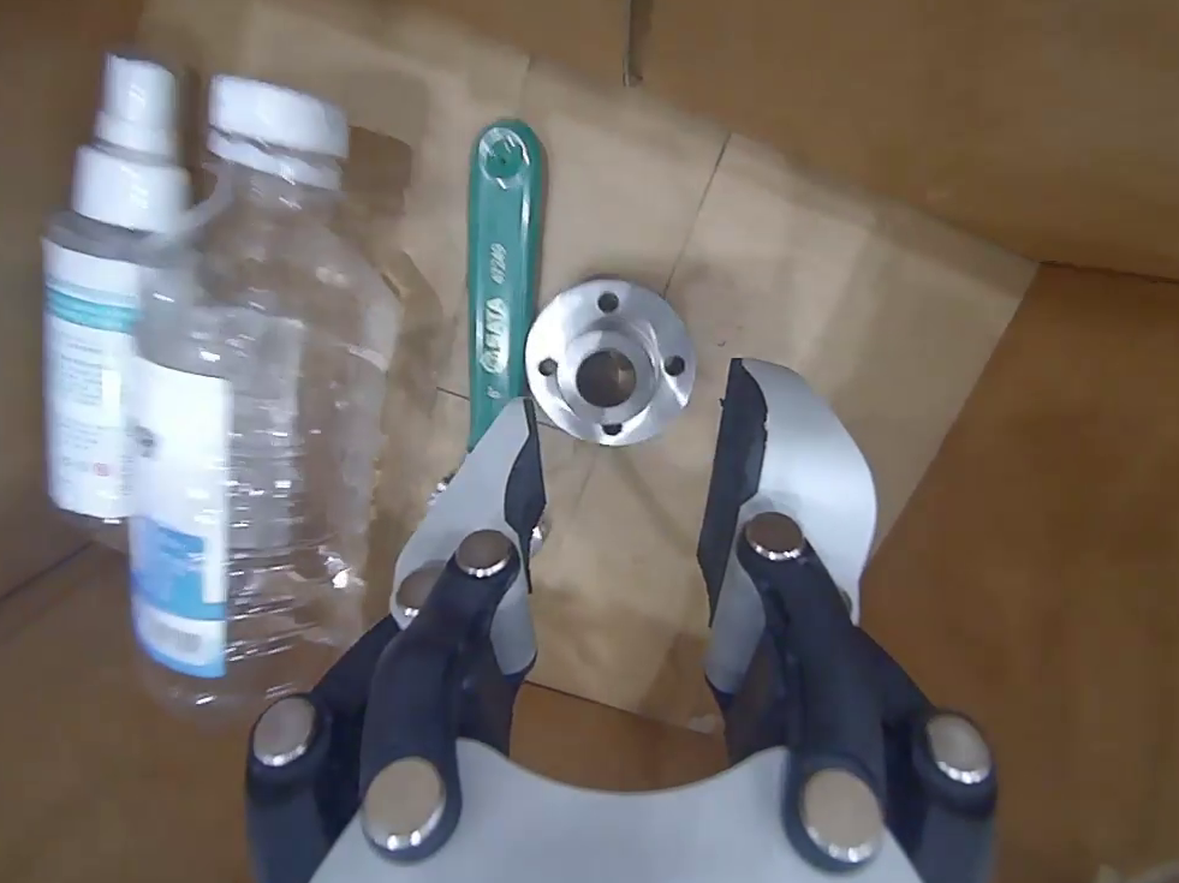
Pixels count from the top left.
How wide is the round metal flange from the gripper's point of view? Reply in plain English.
Measured across, the round metal flange comes to 5.3 cm.
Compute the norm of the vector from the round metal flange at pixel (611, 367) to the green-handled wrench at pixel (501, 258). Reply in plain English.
The segment joining the round metal flange and the green-handled wrench has a length of 4.7 cm.
